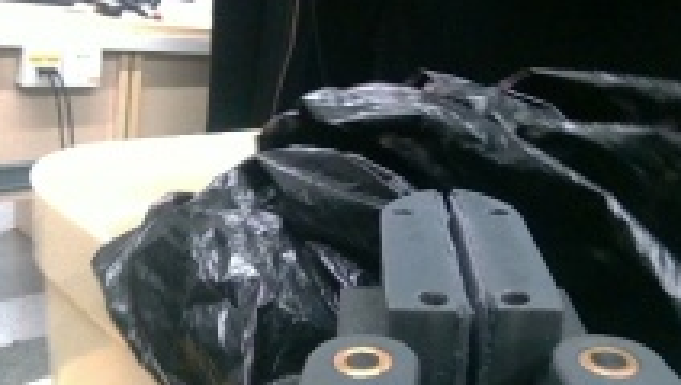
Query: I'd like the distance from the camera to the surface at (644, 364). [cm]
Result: Approx. 7.1 centimetres.
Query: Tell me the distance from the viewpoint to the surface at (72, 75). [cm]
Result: Approx. 158.1 centimetres.
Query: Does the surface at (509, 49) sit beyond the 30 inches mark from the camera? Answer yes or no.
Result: Yes.
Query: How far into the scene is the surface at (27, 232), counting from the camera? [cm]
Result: Approx. 214.9 centimetres.
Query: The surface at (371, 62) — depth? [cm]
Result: Approx. 164.4 centimetres.
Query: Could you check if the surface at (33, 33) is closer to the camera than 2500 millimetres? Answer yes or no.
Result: Yes.
